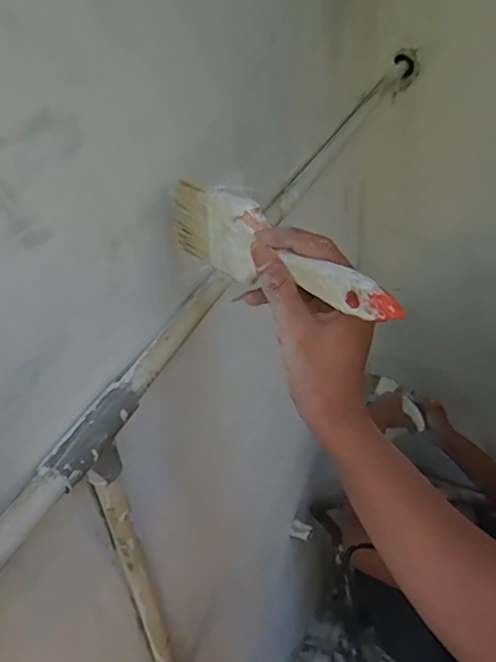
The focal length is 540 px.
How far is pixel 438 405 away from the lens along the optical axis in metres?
1.344

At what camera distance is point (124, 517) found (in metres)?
0.462

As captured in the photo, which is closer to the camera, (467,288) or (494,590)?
(494,590)

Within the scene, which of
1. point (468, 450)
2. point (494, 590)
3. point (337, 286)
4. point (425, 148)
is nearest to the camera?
point (337, 286)

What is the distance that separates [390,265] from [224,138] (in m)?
0.874

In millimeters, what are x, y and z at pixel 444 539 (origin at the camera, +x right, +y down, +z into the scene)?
(132, 140, 367)

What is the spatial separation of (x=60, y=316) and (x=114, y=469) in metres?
0.133

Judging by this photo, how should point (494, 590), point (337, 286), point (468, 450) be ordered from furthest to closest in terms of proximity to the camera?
point (468, 450) → point (494, 590) → point (337, 286)

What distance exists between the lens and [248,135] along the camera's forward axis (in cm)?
55.8

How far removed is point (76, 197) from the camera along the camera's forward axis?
0.358m

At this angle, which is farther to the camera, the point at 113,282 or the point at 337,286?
the point at 113,282

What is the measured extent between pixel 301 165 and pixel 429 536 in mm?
471

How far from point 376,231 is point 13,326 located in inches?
41.10

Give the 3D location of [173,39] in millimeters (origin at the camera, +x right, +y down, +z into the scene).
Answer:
(-67, -265, 486)

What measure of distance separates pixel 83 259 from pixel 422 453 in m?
1.191

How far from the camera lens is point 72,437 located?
392 mm

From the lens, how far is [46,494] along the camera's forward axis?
36.4cm

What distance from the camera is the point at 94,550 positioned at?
1.574ft

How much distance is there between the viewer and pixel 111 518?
457mm

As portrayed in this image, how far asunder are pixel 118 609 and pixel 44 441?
271 millimetres

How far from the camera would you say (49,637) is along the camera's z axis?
0.449 m

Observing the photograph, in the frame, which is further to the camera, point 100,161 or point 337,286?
point 100,161

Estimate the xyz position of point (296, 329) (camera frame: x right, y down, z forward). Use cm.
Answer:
(3.0, -0.1, 33.4)
